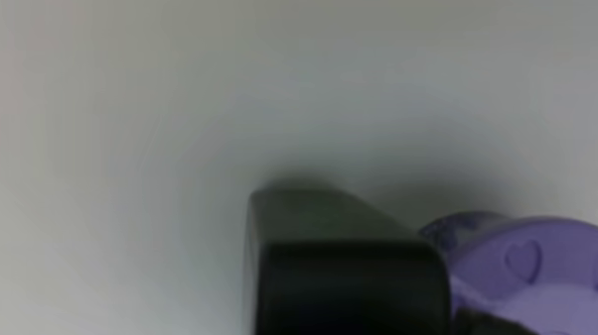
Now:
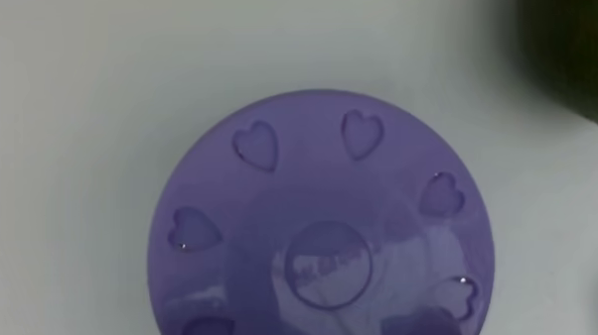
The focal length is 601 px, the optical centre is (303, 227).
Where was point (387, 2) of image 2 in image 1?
out of view
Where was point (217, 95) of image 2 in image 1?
[489, 163]
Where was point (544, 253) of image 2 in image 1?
out of view
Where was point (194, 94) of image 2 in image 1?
[470, 157]
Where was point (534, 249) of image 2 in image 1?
out of view
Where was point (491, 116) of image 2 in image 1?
out of view
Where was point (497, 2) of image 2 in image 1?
out of view
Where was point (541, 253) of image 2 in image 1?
out of view
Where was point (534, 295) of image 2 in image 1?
out of view
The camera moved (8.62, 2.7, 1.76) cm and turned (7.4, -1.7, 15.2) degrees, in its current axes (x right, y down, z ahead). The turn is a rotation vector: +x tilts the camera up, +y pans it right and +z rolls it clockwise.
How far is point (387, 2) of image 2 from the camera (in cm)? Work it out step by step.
Match in image 1: out of view, so can't triangulate
Depth by eye ~ 18.1 cm
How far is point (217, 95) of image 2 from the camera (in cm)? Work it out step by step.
Match in image 1: (489, 163)
Lens distortion: small
Without the rotation = (489, 163) rotated by (-7.4, 1.7, -15.2) degrees = (493, 191)
Disparity in x = 493 - 217 = 276 px
Pixels from centre = 493 - 303 = 190 px
Depth = (focal length * move right - pixels from centre * move ahead) / disparity = (601 * 8.62 - 190 * 1.76) / 276 = (5180.62 - 334.4) / 276 = 4846.22 / 276 = 17.6 cm
